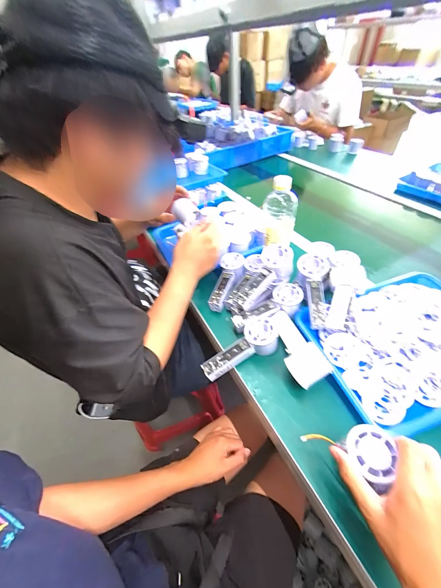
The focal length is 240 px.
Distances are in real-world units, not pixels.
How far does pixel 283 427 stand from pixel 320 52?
1.776m

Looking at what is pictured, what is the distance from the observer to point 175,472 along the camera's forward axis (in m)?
0.420

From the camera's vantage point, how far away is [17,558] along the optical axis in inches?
8.91

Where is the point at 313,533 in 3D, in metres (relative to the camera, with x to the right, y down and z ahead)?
(0.301, 0.774, 0.727)

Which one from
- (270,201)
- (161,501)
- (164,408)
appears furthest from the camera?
(164,408)

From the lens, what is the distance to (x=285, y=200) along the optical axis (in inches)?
19.88

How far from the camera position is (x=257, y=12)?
572 millimetres

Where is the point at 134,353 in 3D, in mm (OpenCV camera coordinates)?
(-134, 95, 370)

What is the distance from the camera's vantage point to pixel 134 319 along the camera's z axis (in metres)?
0.374

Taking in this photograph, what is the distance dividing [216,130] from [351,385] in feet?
4.366

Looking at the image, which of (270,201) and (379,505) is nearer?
(379,505)

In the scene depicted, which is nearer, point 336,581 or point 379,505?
point 379,505

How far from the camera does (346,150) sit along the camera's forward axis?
4.028ft

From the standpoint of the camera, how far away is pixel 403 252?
2.016ft

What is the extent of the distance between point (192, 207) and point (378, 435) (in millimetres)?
529

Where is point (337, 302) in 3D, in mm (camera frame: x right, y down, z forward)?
(234, 20, 471)

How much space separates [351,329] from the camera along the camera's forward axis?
434mm

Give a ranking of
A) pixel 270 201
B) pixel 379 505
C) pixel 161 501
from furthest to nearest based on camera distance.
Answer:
1. pixel 270 201
2. pixel 161 501
3. pixel 379 505

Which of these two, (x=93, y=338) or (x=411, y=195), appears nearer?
(x=93, y=338)

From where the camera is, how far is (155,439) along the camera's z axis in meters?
0.894

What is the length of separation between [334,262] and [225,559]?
0.598 metres

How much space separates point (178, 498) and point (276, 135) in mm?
1429

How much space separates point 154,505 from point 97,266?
1.385 ft
